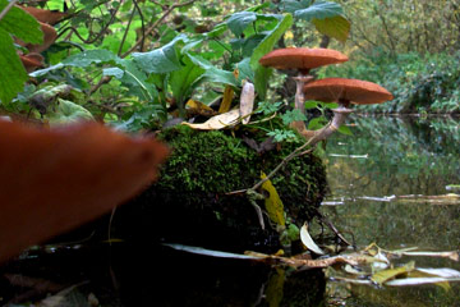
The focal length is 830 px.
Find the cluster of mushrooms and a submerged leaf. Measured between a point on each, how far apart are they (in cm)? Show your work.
Cluster of mushrooms: at (323, 86), depth: about 57.8 cm
Submerged leaf: at (212, 252), depth: about 48.3 cm
Gap in the image plane: about 12.5 cm
Depth gap = 57.8 - 48.3 = 9.5 cm
Total distance = sqrt(gap in the image plane^2 + depth gap^2) = sqrt(12.5^2 + 9.5^2) = 15.7 cm
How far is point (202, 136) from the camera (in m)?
0.55
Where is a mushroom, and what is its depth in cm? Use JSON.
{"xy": [344, 100], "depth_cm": 62.2}
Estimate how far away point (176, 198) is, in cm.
51.3
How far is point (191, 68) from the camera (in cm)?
60.1
